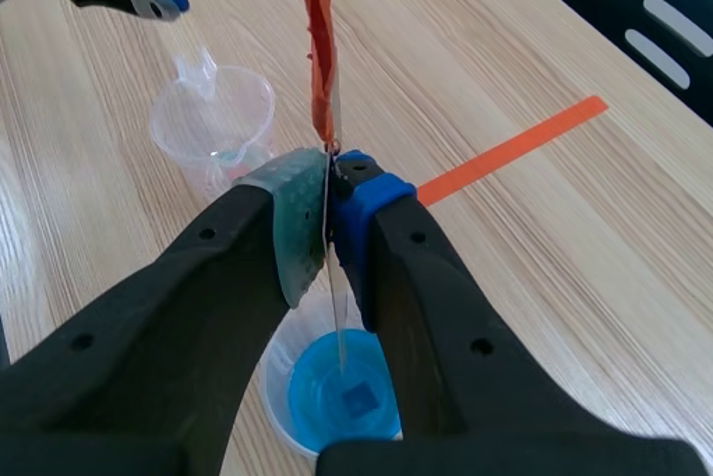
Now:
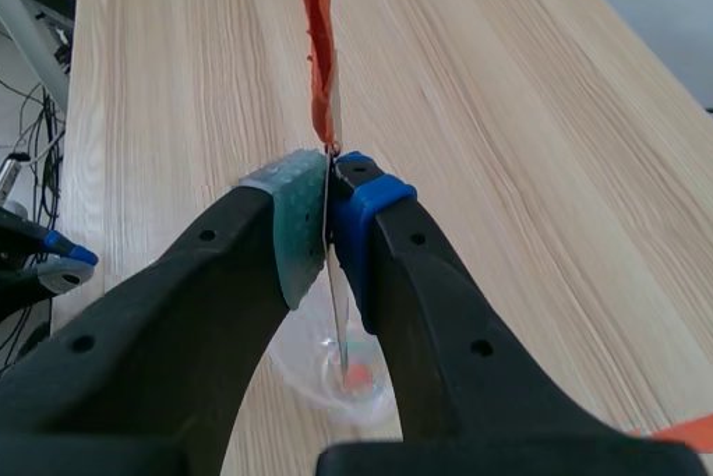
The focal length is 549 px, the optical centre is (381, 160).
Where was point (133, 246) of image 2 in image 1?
[36, 131]
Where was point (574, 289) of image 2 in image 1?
[400, 86]
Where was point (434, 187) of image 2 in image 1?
[284, 39]
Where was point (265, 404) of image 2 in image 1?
[172, 211]
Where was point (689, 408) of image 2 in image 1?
[489, 142]
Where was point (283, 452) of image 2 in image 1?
hidden
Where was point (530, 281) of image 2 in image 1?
[367, 87]
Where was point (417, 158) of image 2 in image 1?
[267, 20]
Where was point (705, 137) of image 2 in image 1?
out of view
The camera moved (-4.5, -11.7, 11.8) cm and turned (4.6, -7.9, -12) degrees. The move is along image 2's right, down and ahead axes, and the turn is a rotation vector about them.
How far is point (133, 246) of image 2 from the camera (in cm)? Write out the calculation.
Match in image 1: (36, 131)
Lens distortion: small
With the camera's turn undone = (36, 131) rotated by (-4.6, 7.9, 12) degrees = (143, 117)
Disparity in y = 117 - 246 = -129 px
Pixels from centre = 117 - 160 = -43 px
Depth = (focal length · move down - pixels from centre · move ahead) / disparity = (549 · (-11.7) - (-43) · 11.8) / (-129) = (-6423.3 - (-507.4)) / (-129) = -5915.9 / (-129) = 45.9 cm
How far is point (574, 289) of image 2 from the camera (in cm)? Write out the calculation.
Match in image 1: (400, 86)
Lens distortion: small
With the camera's turn undone = (400, 86) rotated by (-4.6, 7.9, 12) degrees = (486, 143)
Disparity in y = 143 - 289 = -146 px
Pixels from centre = 143 - 160 = -17 px
Depth = (focal length · move down - pixels from centre · move ahead) / disparity = (549 · (-11.7) - (-17) · 11.8) / (-146) = (-6423.3 - (-200.6)) / (-146) = -6222.7 / (-146) = 42.6 cm
